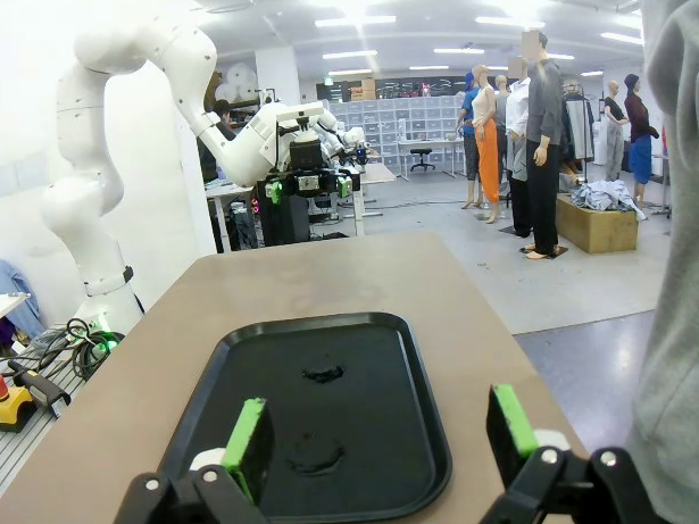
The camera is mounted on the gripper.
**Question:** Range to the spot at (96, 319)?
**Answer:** ~75 cm

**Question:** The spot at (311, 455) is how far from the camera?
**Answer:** ~35 cm

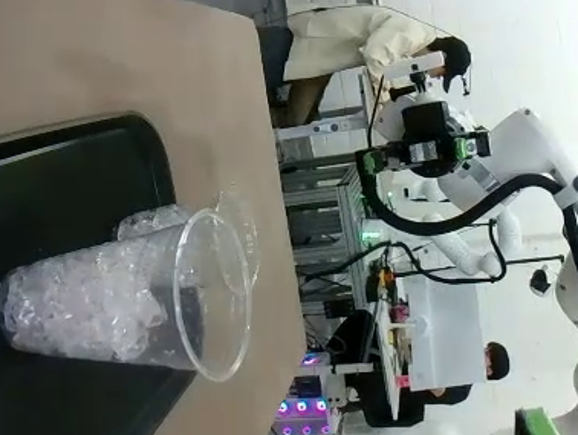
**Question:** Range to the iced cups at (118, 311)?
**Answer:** ~27 cm

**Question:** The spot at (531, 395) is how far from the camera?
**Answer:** ~368 cm

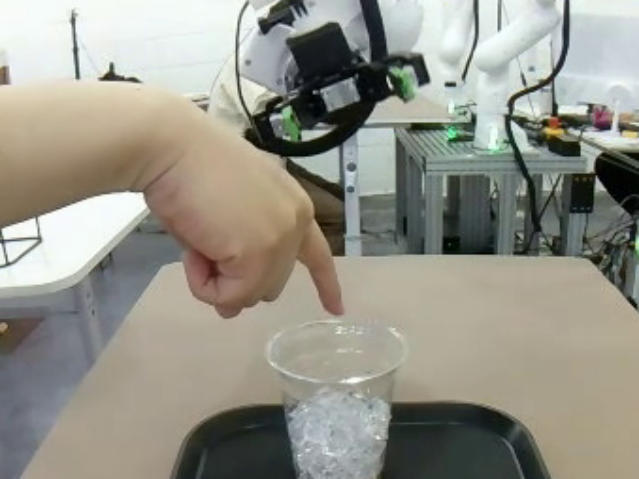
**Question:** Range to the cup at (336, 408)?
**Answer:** ~40 cm

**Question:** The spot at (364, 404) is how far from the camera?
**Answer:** ~40 cm

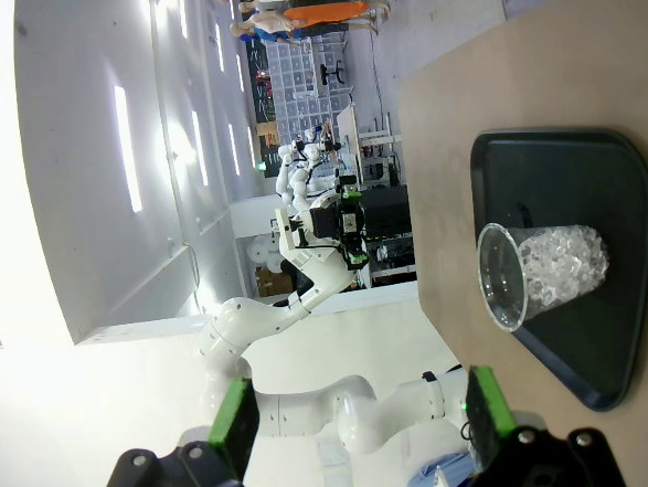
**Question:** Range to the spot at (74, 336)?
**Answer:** ~196 cm

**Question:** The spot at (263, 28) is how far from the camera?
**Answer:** ~378 cm

